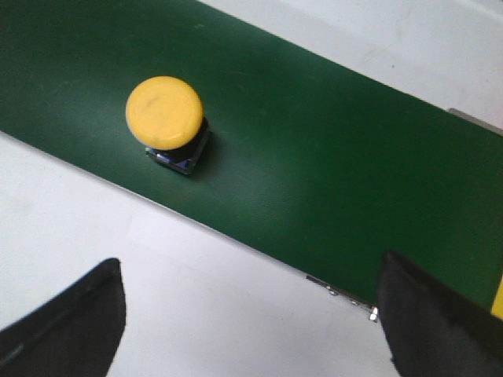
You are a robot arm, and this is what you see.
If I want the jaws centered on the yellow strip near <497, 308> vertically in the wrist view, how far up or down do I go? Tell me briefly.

10.6 centimeters down.

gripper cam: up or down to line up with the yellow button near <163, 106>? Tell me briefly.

Up, in its own frame.

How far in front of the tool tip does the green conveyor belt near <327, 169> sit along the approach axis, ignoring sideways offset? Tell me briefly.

15.7 centimeters or so.

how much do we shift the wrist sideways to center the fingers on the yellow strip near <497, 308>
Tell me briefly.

Approximately 16.6 centimeters to the right.

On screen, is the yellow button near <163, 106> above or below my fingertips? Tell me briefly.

The yellow button near <163, 106> appears above the fingertips in the photo.

